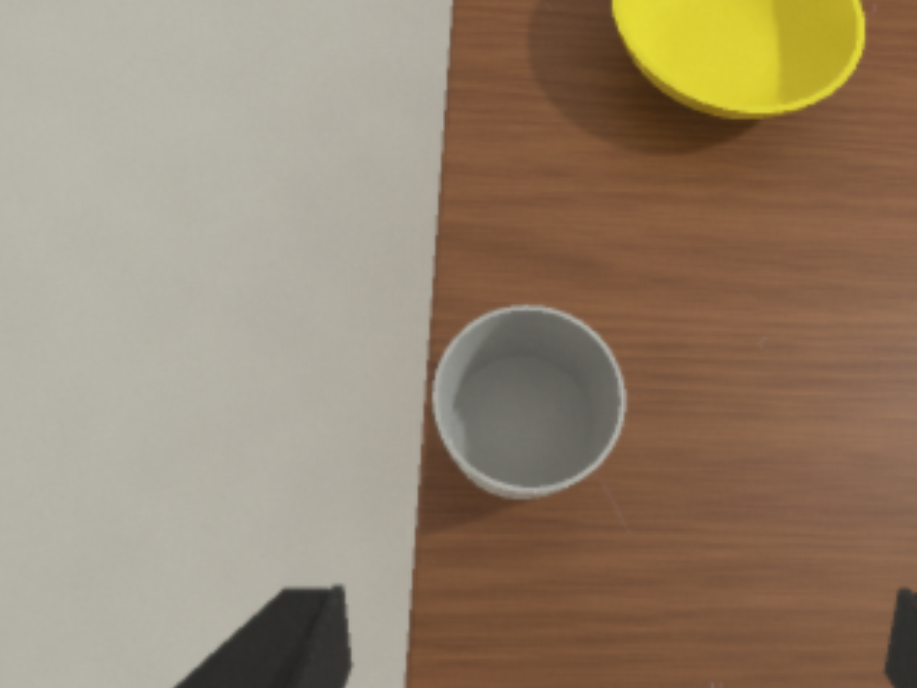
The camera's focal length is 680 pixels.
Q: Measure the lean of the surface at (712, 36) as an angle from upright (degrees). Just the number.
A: 90
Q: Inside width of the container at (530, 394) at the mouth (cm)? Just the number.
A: 5.6
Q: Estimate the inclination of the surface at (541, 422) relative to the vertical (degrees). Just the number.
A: 90
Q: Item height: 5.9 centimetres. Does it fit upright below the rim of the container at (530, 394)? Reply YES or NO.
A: NO.
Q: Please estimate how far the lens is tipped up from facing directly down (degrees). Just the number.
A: 19
